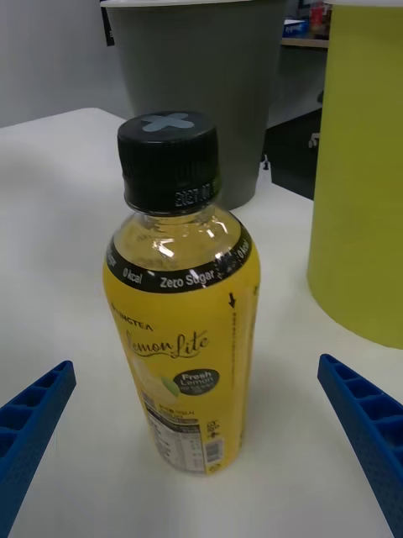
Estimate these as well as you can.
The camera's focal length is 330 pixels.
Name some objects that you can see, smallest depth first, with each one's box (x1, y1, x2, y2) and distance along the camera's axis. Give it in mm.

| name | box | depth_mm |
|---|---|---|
| yellow plastic bottle | [103, 112, 259, 475] | 109 |
| yellow-green paper cup | [308, 0, 403, 349] | 257 |

